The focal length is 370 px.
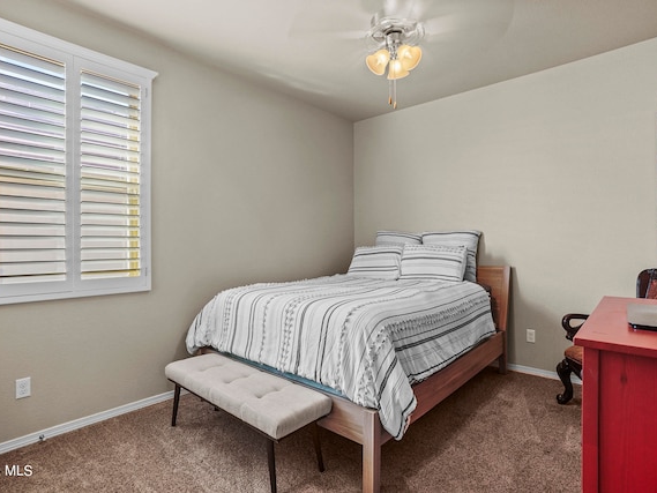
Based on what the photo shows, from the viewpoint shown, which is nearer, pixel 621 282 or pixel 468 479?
pixel 468 479

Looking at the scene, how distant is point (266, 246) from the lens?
3.40 meters

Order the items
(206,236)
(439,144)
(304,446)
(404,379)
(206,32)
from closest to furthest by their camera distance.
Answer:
(404,379), (304,446), (206,32), (206,236), (439,144)

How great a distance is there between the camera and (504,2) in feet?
7.21

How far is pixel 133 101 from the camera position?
98.3 inches

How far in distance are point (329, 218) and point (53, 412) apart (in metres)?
2.84

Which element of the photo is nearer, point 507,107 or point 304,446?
point 304,446

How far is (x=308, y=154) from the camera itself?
151 inches

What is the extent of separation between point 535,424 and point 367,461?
50.9 inches

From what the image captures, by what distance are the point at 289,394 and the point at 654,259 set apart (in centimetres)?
276

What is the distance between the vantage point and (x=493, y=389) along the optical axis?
288 cm

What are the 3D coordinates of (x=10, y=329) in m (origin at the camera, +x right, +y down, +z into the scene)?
(-1.75, 0.46, 2.02)

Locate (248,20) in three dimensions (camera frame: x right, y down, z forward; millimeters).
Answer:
(-506, -1434, 2343)

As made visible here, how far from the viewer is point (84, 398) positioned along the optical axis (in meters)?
2.29

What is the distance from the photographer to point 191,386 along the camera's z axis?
6.67ft

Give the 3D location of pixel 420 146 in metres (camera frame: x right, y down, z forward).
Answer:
(0.96, -1.04, 3.87)

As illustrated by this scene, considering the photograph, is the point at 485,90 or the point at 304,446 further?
the point at 485,90

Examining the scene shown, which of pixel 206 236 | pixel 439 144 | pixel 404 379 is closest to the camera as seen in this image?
pixel 404 379

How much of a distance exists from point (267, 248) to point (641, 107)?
3.09 m

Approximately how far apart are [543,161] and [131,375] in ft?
11.8

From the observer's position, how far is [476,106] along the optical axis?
3.50 metres

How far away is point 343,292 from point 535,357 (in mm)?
1926

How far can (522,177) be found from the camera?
327 centimetres
